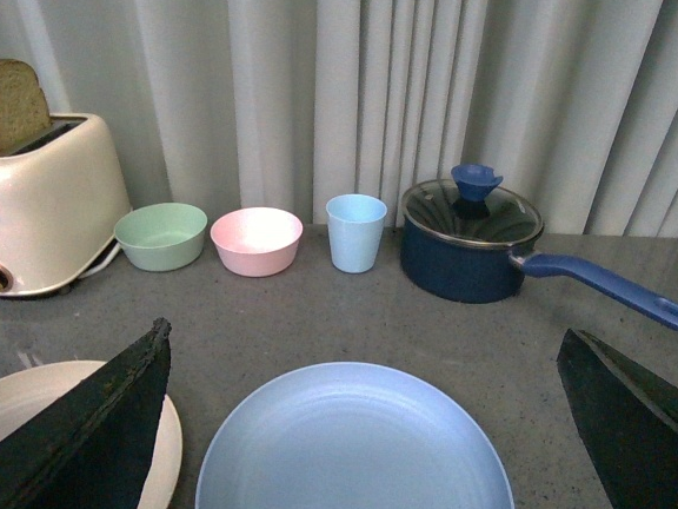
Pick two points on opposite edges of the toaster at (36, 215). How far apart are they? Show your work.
True size ≈ 15.6 cm
Edges: (16, 151), (60, 287)
Size in the image = √((60 − 16)² + (287 − 151)²) = 143 px
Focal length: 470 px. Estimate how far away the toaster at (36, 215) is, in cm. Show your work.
Distance from the camera = focal length × true size ÷ size in the image = 470 × 15.6 ÷ 143 = 51.3 cm
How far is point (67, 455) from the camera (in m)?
0.065
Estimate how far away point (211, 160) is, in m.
0.680
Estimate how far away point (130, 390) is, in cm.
8.0
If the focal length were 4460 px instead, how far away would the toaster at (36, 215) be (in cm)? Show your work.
Distance from the camera = focal length × true size ÷ size in the image = 4460 × 15.6 ÷ 143 = 486.5 cm
